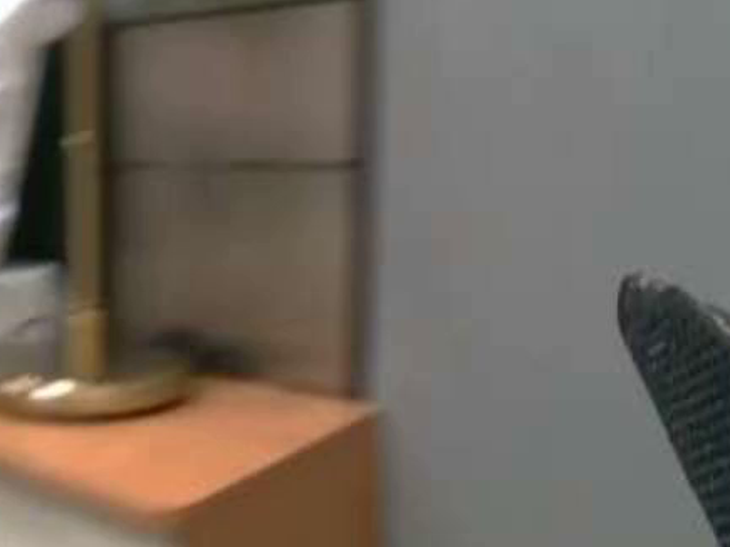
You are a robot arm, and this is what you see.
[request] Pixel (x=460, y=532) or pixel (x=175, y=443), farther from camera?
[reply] Pixel (x=460, y=532).
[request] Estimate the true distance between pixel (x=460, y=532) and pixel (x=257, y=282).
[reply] 28.8 centimeters.
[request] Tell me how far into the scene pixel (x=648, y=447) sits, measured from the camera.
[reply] 72.7 centimeters.
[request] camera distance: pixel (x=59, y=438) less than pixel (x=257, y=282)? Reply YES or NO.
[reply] YES.
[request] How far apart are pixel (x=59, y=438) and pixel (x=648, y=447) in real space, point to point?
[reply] 49.0 centimeters.
